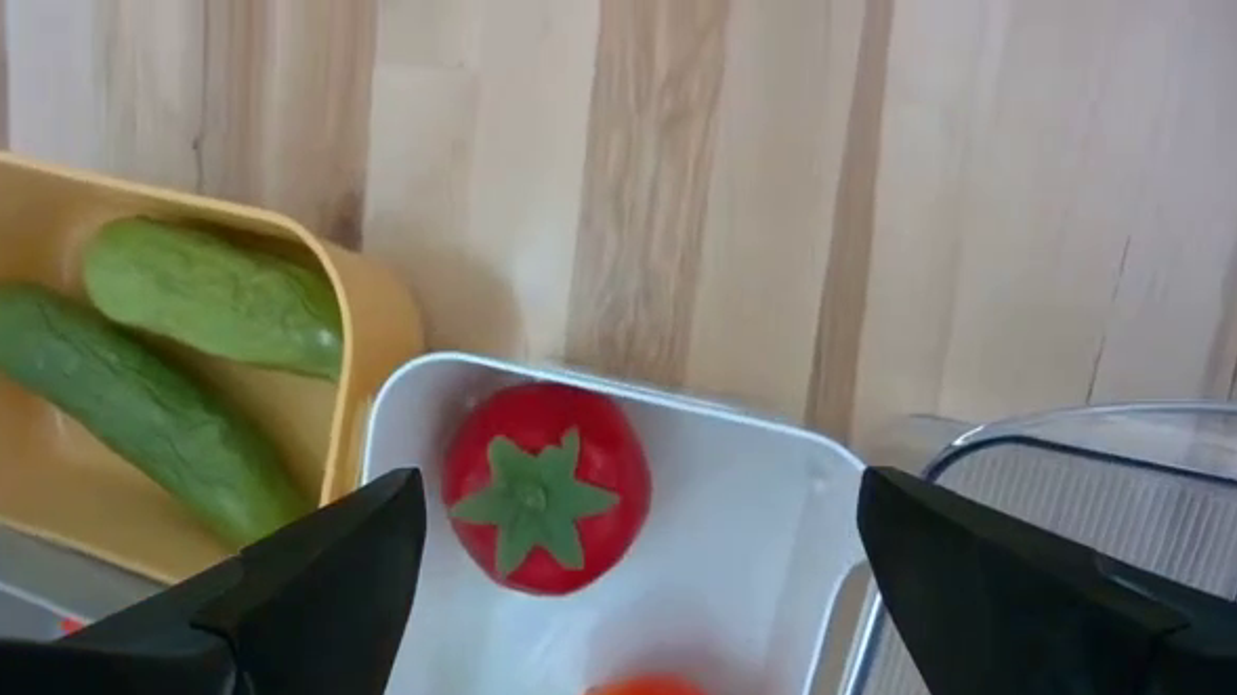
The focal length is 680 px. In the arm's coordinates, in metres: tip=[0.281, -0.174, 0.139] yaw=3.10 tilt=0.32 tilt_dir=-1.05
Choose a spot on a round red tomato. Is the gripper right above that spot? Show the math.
Round red tomato: at (547, 483)
Spot straight below the gripper: (677, 406)
Gap right in the image ≈ -0.034 m
Gap up in the image ≈ -0.015 m
Image right, in the arm's axes = (cos(yaw), sin(yaw)) = (cos(3.10), sin(3.10)) = (-0.999, 0.042)
Image up, in the arm's axes = (-sin(yaw), cos(yaw)) = (-0.042, -0.999)
Move = gap right × image right + gap up × image up = -0.034 × (-0.999, 0.042) + (-0.015) × (-0.042, -0.999) = (0.035, 0.014) m
New position = tip + move = (0.281, -0.174) + (0.035, 0.014) = (0.316, -0.160) m
Distance to move = √(0.035² + 0.014²) = 0.038 m
Lined up (within 0.02 m)? 0.038 ≥ 0.02, so no
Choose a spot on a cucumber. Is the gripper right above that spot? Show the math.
Cucumber: at (53, 345)
Spot straight below the gripper: (677, 406)
Gap right in the image ≈ -0.237 m
Gap up in the image ≈ 0.023 m
Image right, in the arm's axes = (cos(yaw), sin(yaw)) = (cos(3.10), sin(3.10)) = (-0.999, 0.042)
Image up, in the arm's axes = (-sin(yaw), cos(yaw)) = (-0.042, -0.999)
Move = gap right × image right + gap up × image up = -0.237 × (-0.999, 0.042) + 0.023 × (-0.042, -0.999) = (0.236, -0.033) m
New position = tip + move = (0.281, -0.174) + (0.236, -0.033) = (0.517, -0.207) m
Distance to move = √(0.236² + (-0.033)²) = 0.238 m
Lined up (within 0.02 m)? 0.238 ≥ 0.02, so no
